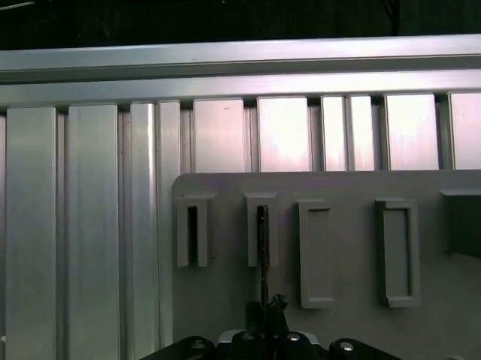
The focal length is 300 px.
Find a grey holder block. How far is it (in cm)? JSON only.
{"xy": [396, 214], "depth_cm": 16.4}
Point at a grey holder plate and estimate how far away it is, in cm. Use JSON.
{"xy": [366, 268], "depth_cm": 17.1}
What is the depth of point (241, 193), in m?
0.173
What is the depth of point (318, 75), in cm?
18.2
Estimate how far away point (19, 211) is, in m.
0.179
